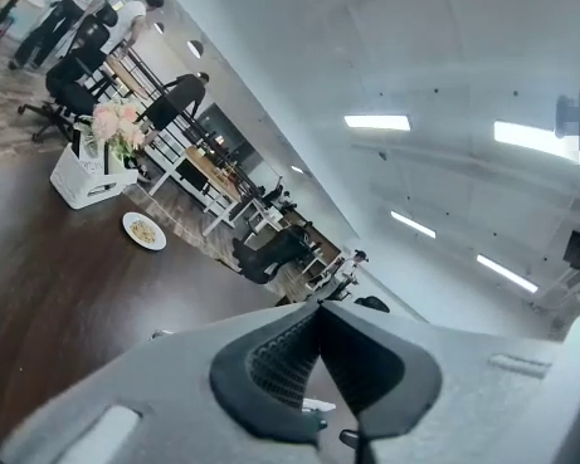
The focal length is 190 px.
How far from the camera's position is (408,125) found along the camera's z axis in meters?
1.713

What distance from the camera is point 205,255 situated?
80.7 centimetres

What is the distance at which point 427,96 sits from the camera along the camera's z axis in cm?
183.0

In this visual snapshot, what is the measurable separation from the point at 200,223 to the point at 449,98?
13.379 ft

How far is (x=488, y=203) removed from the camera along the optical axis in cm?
206.8

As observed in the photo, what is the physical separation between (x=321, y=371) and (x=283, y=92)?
412.6cm

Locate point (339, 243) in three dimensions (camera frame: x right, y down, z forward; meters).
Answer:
(1.536, 0.376, 5.870)

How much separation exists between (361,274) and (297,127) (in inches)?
161.82

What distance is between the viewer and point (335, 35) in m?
2.129

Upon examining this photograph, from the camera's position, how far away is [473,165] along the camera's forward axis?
193.1cm

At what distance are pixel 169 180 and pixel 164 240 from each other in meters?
3.130

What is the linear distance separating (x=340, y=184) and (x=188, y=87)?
3806 millimetres

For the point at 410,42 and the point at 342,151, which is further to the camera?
the point at 342,151

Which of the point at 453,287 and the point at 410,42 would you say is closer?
the point at 410,42

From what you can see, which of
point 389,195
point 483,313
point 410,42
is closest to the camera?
point 410,42

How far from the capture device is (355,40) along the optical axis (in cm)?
196.8

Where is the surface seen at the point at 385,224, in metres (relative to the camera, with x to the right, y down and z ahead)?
(2.842, -0.186, 5.212)

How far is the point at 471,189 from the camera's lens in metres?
2.233

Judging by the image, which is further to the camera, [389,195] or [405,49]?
[389,195]

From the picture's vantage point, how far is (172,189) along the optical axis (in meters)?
2.951

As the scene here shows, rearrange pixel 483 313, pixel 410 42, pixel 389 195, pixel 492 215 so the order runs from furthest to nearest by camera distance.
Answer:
pixel 389 195 > pixel 483 313 > pixel 492 215 > pixel 410 42

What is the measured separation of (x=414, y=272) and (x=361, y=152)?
10.740ft

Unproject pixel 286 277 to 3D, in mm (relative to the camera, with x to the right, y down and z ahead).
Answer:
(-98, 1042, 4371)
